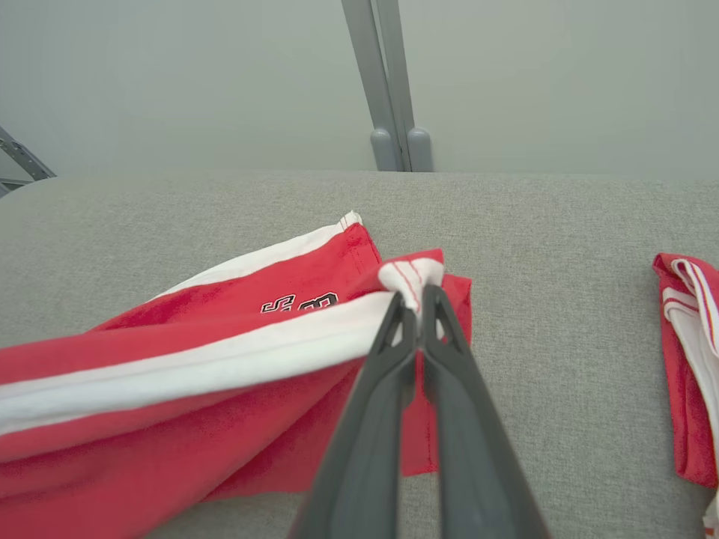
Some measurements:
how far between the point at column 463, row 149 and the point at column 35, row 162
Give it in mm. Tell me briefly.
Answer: I get 1141 mm.
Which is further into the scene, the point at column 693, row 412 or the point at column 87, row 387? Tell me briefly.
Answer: Looks like the point at column 693, row 412.
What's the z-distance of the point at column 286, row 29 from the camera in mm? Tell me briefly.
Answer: That's 564 mm.
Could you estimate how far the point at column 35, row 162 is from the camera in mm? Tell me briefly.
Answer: That's 1070 mm.
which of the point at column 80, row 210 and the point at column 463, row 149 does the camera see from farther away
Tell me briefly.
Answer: The point at column 463, row 149 is deeper.
